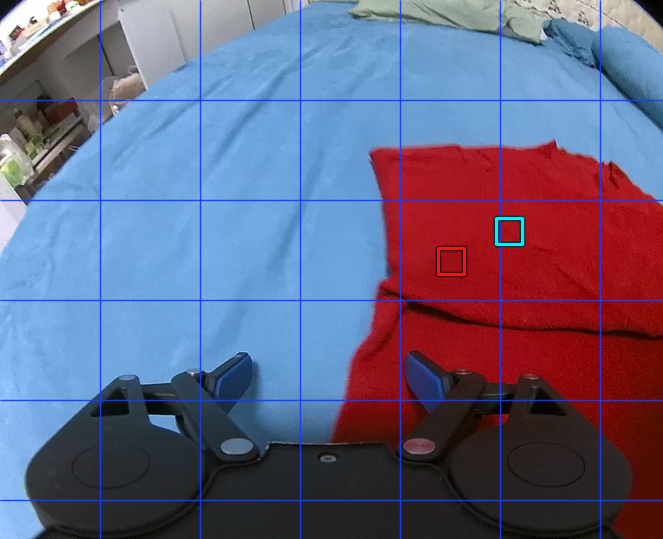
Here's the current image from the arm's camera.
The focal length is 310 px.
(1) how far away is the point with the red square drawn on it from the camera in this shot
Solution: Roughly 16.7 centimeters from the viewpoint.
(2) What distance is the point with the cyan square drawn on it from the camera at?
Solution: Roughly 17.4 centimeters.
